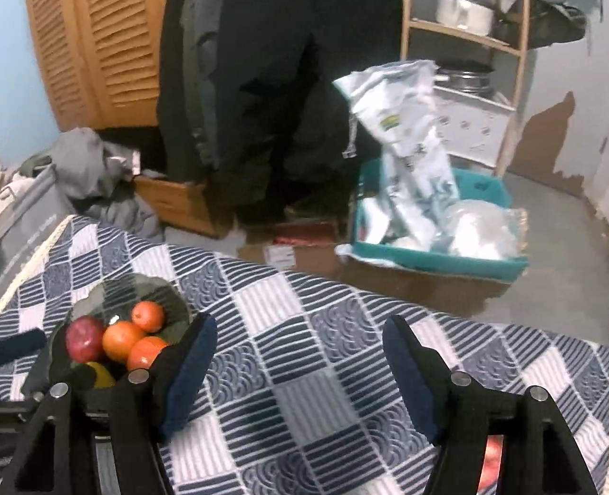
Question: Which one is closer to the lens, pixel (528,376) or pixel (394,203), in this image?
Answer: Pixel (528,376).

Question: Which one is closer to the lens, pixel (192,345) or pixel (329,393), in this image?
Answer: Pixel (192,345).

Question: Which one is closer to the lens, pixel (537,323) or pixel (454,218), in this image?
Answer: Pixel (454,218).

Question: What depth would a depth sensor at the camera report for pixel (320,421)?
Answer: 0.279 m.

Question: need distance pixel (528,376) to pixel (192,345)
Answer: 0.415 m.

